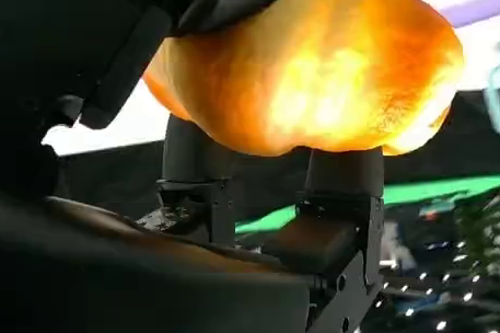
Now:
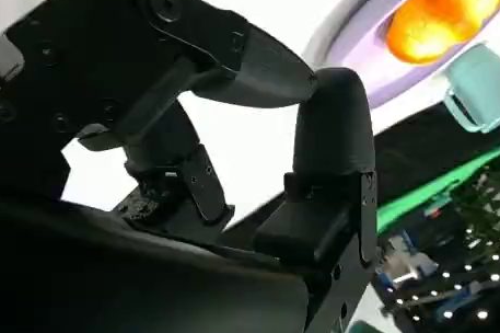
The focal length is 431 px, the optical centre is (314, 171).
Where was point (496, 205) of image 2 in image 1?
[497, 231]
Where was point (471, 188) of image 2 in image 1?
[478, 205]
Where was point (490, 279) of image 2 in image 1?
[462, 297]
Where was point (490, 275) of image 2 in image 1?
[463, 293]
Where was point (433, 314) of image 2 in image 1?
[396, 307]
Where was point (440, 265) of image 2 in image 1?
[420, 265]
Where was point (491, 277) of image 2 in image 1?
[463, 295]
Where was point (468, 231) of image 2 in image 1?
[459, 245]
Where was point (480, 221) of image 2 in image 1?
[475, 240]
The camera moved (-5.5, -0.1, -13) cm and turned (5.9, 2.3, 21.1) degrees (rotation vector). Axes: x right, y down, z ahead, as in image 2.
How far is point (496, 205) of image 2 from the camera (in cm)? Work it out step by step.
Match in image 1: (497, 231)
Lens distortion: small
With the camera's turn undone = (497, 231) rotated by (-5.9, -2.3, -21.1) degrees = (496, 208)
Disparity in y = 208 - 205 = 3 px, too small to triangulate
Estimated depth ≈ 408.7 cm
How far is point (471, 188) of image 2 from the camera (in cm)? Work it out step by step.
Match in image 1: (478, 205)
Lens distortion: small
With the camera's turn undone = (478, 205) rotated by (-5.9, -2.3, -21.1) degrees = (469, 190)
Disparity in x = 469 - 471 = -2 px, too small to triangulate
Estimated depth ≈ 412.6 cm
